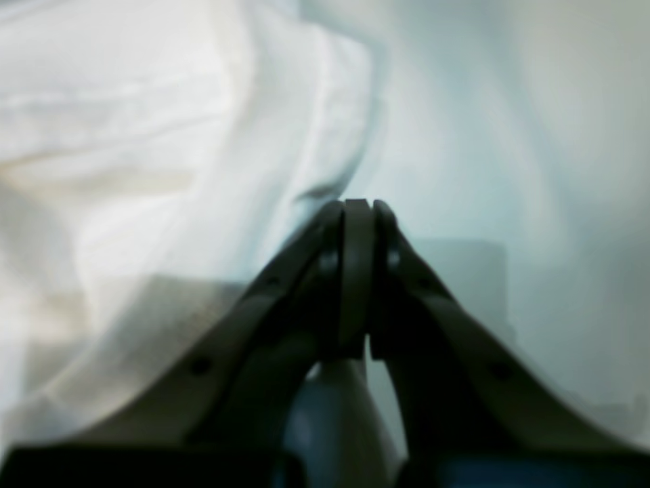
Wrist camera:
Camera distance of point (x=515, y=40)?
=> Roughly 0.128 metres.
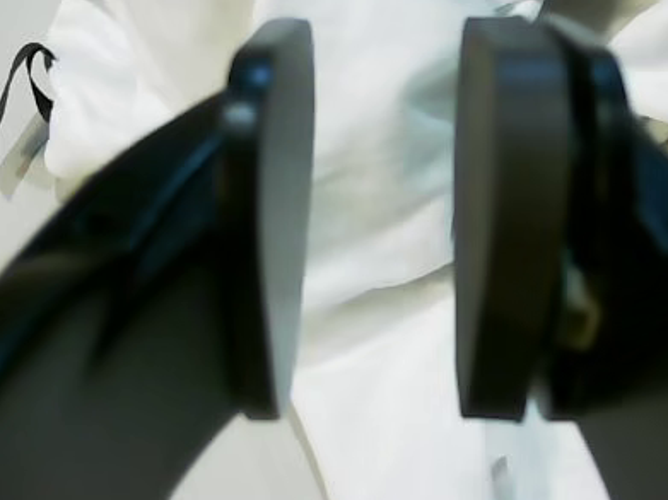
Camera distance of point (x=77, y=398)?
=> Roughly 0.077 metres.
